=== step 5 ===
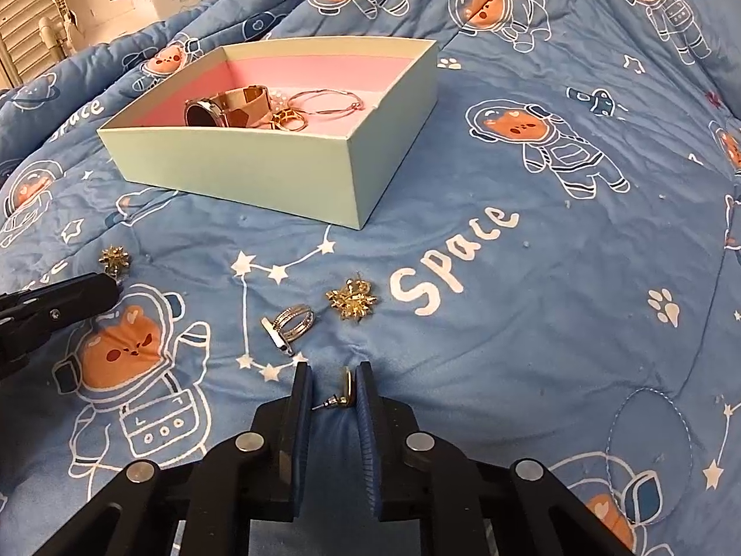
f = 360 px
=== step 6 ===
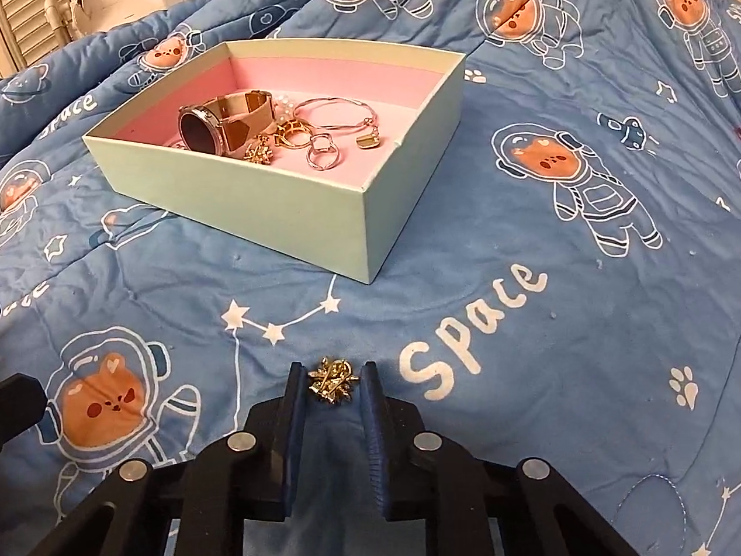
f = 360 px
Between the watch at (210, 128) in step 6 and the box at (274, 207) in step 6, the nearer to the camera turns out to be the box.
